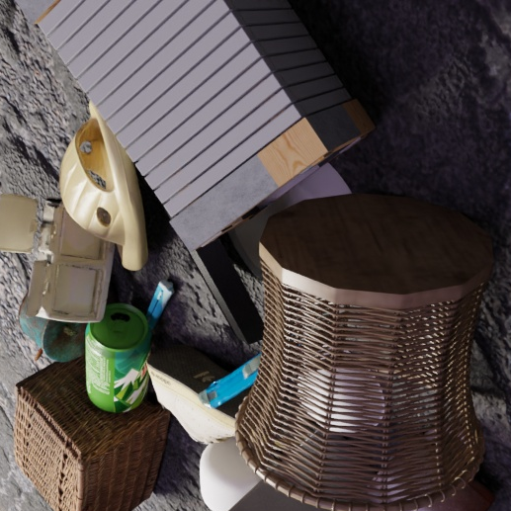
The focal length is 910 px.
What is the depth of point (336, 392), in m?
0.963
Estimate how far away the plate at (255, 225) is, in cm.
91.0
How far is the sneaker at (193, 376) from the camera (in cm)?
109.7
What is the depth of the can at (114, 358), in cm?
118.2
